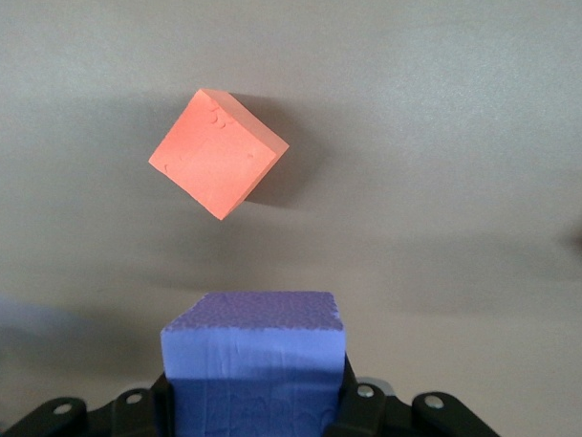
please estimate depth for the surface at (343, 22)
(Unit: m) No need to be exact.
0.25m

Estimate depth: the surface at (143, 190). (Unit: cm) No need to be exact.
31cm

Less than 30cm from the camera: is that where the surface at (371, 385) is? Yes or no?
yes

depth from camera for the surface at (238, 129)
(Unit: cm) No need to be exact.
23cm

